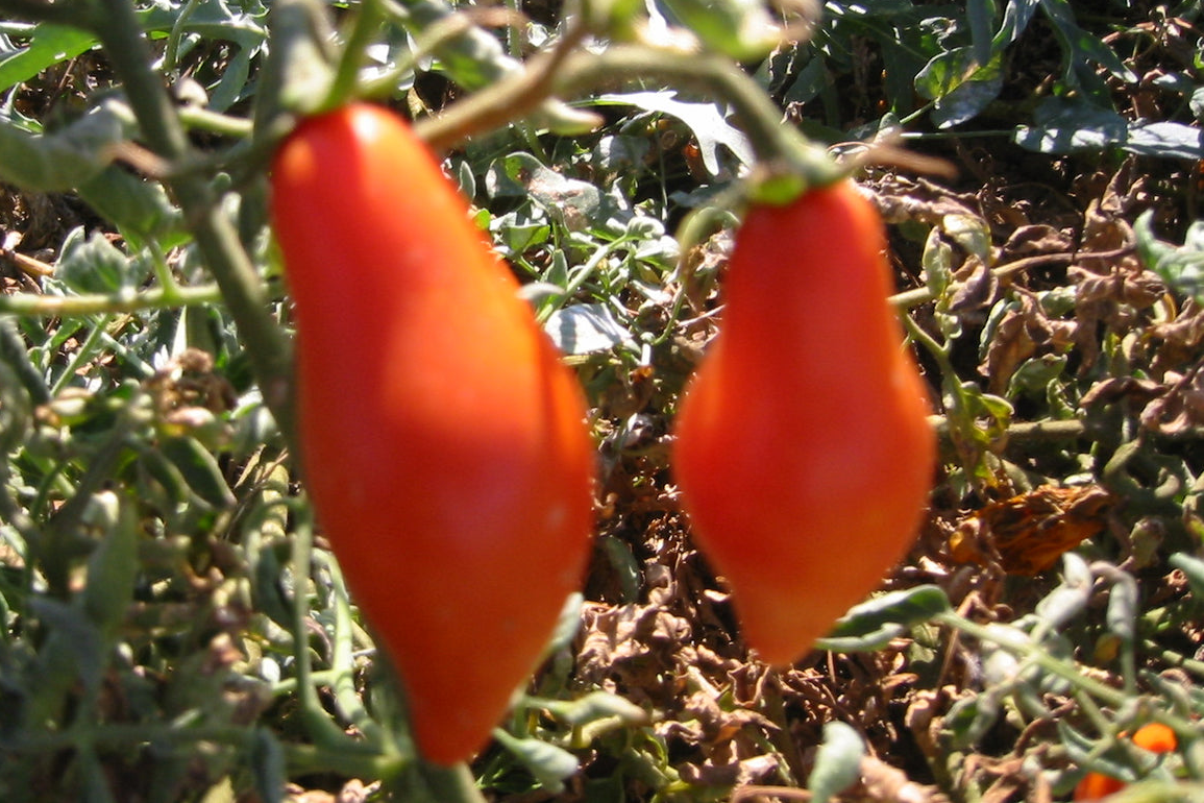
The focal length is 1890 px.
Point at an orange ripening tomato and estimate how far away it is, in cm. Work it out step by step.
Position in the image: (431, 420)
Opposite edges: (351, 111), (497, 719)
Size in the image = √((497 − 351)² + (719 − 111)²) = 625 px
Physical size ≈ 6.4 cm
Depth = focal length × physical size / size in the image = 1890 × 6.4 / 625 = 19.4 cm
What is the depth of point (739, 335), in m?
0.21
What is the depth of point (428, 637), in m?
0.20
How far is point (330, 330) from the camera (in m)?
0.19
